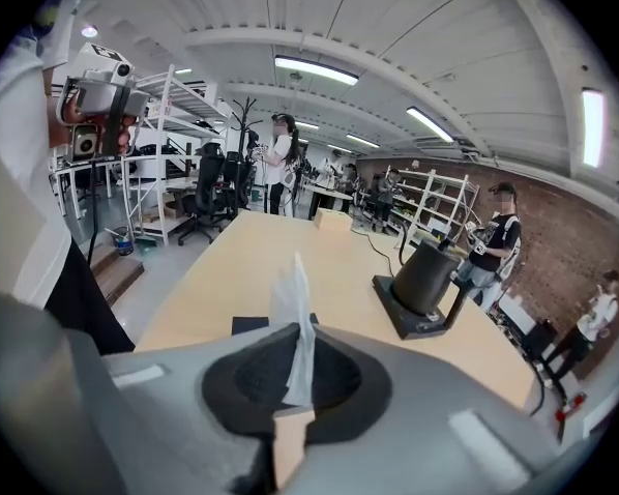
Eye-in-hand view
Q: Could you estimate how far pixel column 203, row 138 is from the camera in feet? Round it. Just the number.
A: 8
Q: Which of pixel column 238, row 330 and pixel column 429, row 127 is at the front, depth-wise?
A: pixel column 238, row 330
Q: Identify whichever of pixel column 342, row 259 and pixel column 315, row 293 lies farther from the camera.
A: pixel column 342, row 259
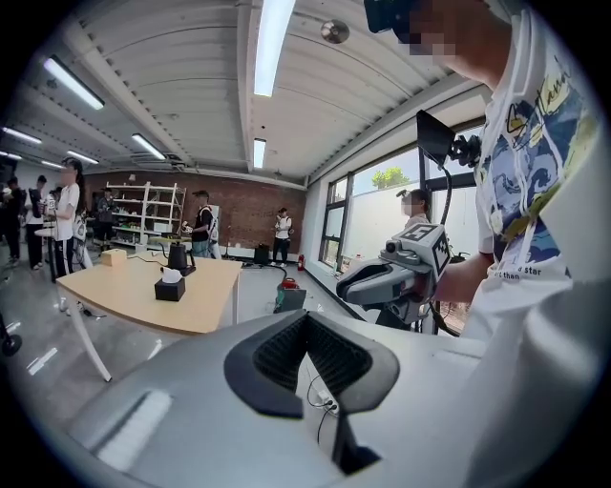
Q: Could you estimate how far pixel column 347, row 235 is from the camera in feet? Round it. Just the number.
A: 10
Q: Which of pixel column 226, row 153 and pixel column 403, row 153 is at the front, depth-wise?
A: pixel column 403, row 153
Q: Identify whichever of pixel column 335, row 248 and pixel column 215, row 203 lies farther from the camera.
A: pixel column 215, row 203
